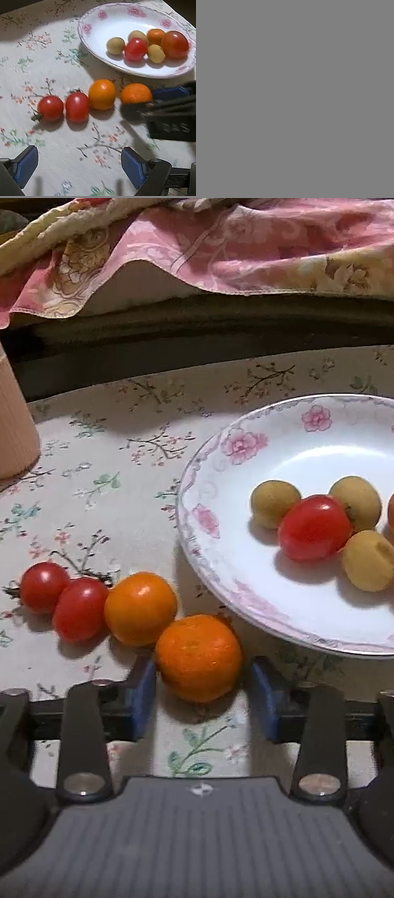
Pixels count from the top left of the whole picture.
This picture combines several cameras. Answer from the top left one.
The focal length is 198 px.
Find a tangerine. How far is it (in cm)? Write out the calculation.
Location: (135, 93)
Edge pixels: (119, 94), (151, 92)
Size in pixels = sqrt((151 - 119)^2 + (94 - 92)^2) = 32 px
True size: about 3.6 cm
Depth = focal length * true size / size in pixels = 198 * 3.6 / 32 = 22.3 cm
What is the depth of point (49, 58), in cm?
28.3
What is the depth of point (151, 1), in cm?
39.4
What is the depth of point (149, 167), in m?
0.104
